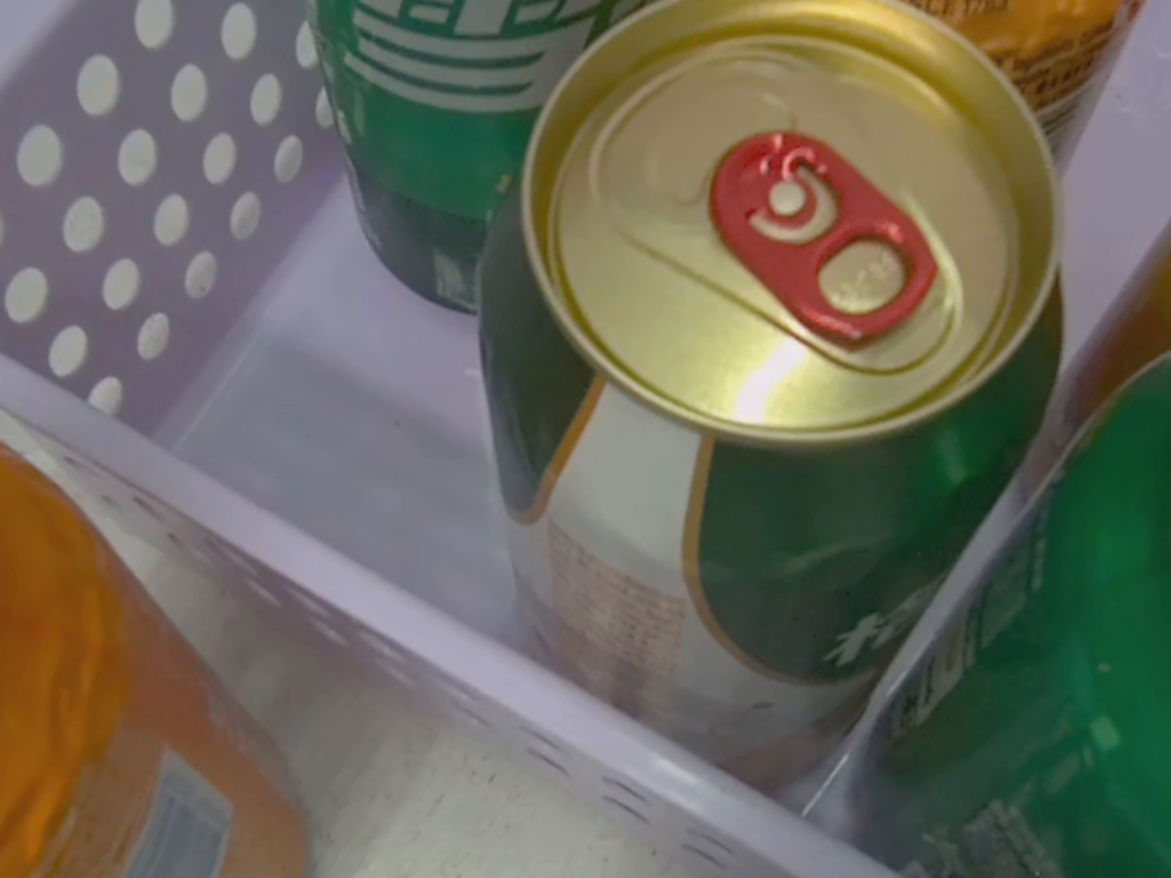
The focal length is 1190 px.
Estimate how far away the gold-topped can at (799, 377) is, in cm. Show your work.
Actual span ≈ 5.8 cm
Opposite edges: (508, 206), (997, 493)
Apparent span = √((997 - 508)² + (493 - 206)²) = 567 px
Distance = focal length · actual span / apparent span = 1190 · 5.8 / 567 = 12.2 cm
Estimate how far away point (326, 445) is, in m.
0.24
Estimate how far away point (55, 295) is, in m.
0.20
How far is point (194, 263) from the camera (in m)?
0.23
